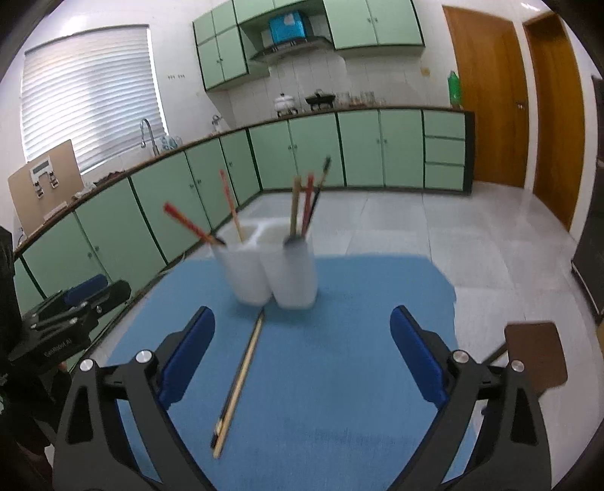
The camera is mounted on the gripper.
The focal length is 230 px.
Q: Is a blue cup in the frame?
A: no
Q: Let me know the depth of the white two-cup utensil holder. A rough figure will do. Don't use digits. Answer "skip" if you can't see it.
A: thirty-two centimetres
